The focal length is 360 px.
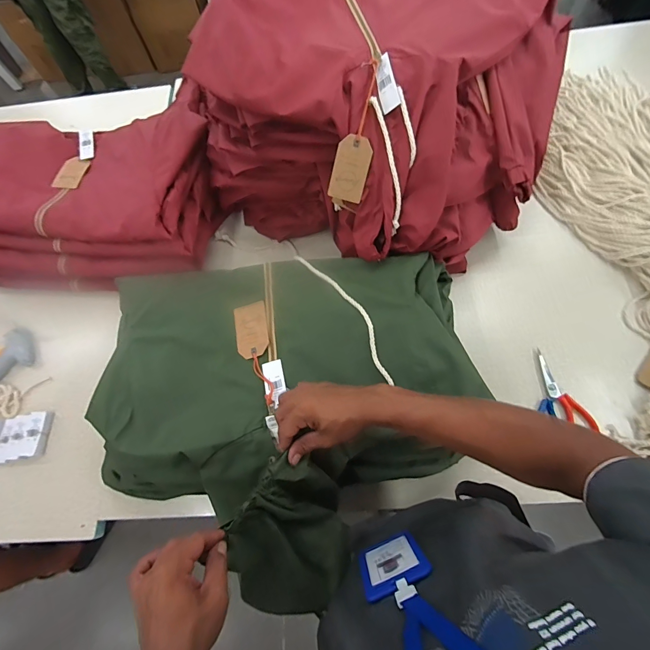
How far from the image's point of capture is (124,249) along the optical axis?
2.401 feet

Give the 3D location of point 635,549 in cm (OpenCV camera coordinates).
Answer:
(21.4, 15.5, 24.7)

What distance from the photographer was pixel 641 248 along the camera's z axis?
2.318 ft

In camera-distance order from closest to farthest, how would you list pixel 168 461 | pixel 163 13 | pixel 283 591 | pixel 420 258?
pixel 283 591
pixel 168 461
pixel 420 258
pixel 163 13

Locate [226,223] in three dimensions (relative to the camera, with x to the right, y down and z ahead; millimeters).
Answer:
(-234, -242, 853)

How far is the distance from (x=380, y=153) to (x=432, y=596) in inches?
22.65

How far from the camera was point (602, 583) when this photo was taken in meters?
0.229

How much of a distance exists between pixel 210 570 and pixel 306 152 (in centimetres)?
62.1

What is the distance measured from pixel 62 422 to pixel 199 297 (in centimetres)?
37.6

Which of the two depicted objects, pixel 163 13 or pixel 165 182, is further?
pixel 163 13

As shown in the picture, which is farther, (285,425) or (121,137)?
(121,137)

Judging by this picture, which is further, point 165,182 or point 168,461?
point 165,182

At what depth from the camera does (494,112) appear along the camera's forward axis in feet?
1.954

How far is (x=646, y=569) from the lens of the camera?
0.228 meters

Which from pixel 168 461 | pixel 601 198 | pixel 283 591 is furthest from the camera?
pixel 601 198

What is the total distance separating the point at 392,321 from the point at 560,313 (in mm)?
390

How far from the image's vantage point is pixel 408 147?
22.41 inches

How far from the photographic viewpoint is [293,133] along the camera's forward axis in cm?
59.6

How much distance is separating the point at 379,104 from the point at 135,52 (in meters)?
2.327

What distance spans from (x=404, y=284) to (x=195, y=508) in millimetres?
541

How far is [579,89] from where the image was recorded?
35.12 inches

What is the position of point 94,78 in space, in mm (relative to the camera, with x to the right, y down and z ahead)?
(-1279, -1371, 1986)

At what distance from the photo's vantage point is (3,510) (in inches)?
25.66
